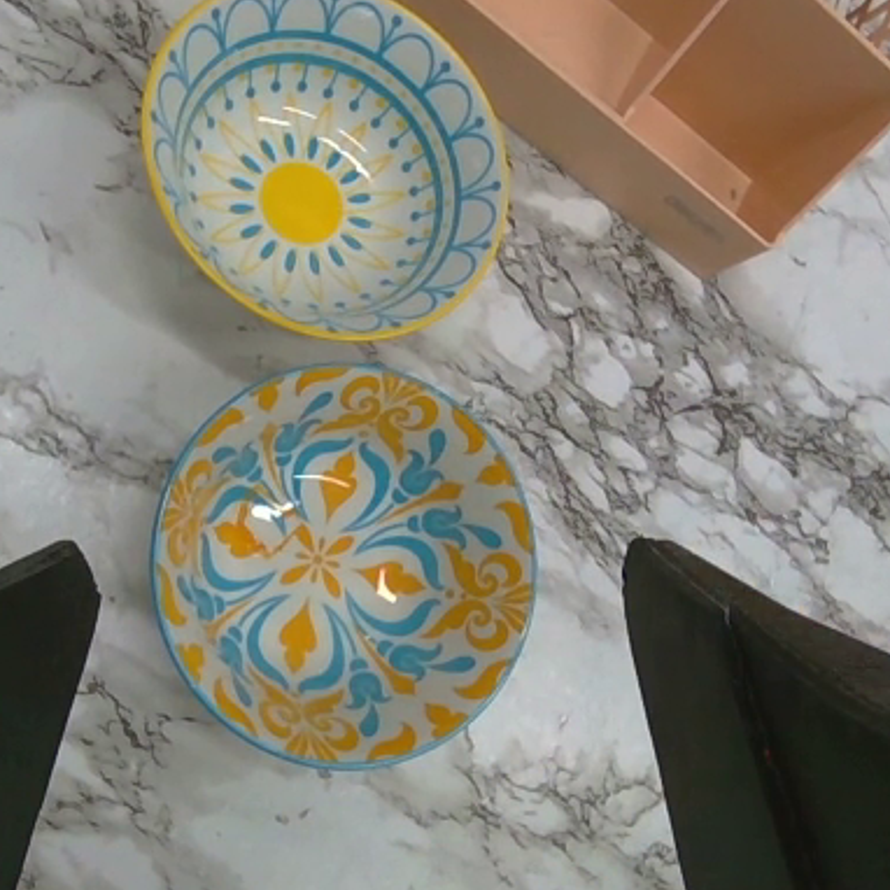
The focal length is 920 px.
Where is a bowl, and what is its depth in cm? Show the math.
Pixel: (325, 140)
Opposite edges: (145, 158), (504, 158)
Apparent span = 504 - 145 = 359 px
Real span ≈ 12.0 cm
Depth = focal length * real span / apparent span = 920 * 12.0 / 359 = 30.8 cm
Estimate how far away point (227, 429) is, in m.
0.270
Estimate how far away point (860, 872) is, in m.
0.075
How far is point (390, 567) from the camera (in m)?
0.323
